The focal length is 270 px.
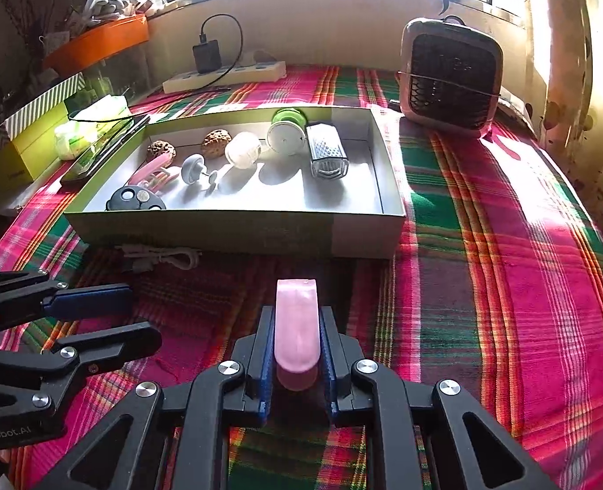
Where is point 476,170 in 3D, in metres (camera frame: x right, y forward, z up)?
(0.173, 0.222, 0.074)

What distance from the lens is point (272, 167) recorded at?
0.224 metres

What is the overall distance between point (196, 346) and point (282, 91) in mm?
376

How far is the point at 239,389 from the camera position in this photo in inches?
2.83

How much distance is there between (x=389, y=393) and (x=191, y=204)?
188mm

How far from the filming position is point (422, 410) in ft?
0.208

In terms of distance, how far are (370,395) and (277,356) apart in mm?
39

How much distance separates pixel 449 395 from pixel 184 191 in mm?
223

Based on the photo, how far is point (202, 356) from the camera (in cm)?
12.4

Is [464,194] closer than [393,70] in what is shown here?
Yes

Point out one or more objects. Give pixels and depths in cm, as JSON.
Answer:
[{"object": "small grater", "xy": [326, 153], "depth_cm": 19.2}, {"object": "charger", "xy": [225, 74], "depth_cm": 41.4}, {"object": "phone", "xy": [105, 153], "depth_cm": 26.8}, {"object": "shallow box", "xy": [251, 233], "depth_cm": 14.9}, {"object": "pink oblong case", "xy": [296, 326], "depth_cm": 10.3}, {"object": "small heater", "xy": [450, 78], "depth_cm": 21.6}]

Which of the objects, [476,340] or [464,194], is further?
[464,194]

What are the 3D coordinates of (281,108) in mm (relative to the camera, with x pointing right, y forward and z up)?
(-18, 231, 127)

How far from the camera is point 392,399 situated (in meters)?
0.064

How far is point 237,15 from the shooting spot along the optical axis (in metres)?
0.427

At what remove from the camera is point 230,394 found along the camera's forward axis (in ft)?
0.229

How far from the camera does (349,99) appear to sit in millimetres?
334

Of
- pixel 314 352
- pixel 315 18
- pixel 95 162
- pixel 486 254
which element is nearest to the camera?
pixel 314 352
